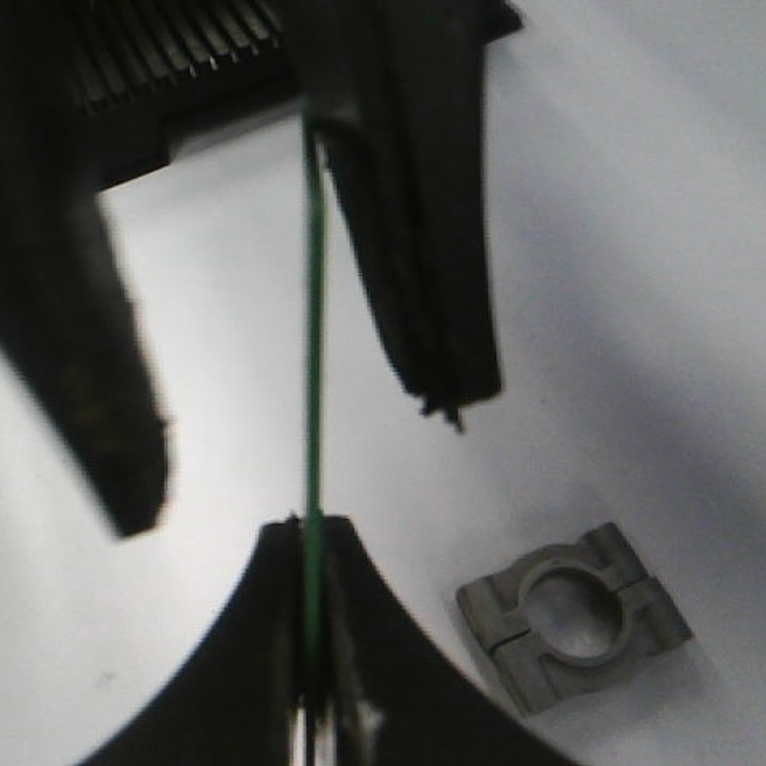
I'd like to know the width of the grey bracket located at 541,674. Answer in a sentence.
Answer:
A grasp on the grey bracket located at 541,674 requires a jaw opening of about 5.2 cm.
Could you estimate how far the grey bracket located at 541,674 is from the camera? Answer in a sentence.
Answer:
The range from the camera to the grey bracket located at 541,674 is 21.7 cm.
